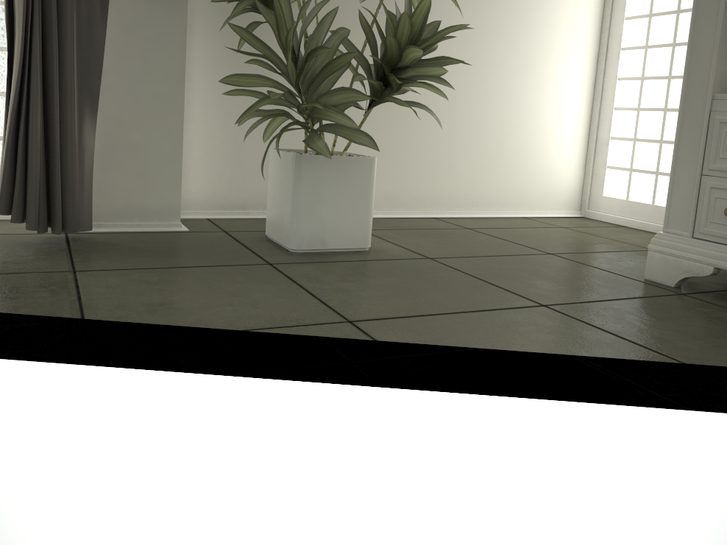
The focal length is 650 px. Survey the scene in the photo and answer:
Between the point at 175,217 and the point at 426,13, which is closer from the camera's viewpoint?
the point at 426,13

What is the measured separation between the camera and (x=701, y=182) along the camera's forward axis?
6.99 ft

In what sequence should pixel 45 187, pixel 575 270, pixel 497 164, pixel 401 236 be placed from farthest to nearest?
1. pixel 497 164
2. pixel 401 236
3. pixel 575 270
4. pixel 45 187

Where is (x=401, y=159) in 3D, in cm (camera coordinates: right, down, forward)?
(20, -58, 332)

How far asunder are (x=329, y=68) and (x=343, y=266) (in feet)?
2.17

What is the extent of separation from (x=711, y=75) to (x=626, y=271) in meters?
0.75

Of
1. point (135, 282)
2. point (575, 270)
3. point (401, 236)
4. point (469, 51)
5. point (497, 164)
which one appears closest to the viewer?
point (135, 282)

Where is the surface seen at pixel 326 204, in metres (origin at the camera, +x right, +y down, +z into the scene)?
(-0.13, -0.25, 2.34)

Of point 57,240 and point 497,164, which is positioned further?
point 497,164

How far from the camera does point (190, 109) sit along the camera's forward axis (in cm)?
279

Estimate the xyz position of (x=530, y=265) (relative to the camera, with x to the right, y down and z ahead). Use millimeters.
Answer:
(619, -28, 2418)

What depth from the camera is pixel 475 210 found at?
3.60 metres

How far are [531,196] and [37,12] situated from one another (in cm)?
272

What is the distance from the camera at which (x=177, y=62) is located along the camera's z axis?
8.01ft

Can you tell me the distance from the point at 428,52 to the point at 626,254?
121cm

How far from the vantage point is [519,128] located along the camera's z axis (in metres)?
3.60

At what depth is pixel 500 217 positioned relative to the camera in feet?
12.0

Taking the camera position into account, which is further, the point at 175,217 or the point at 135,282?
the point at 175,217

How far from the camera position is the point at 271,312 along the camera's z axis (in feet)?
5.35

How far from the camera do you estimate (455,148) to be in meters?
3.45

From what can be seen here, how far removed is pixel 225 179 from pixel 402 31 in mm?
1155

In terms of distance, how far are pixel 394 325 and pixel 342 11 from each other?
195cm

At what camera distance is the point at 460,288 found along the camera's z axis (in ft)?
6.55
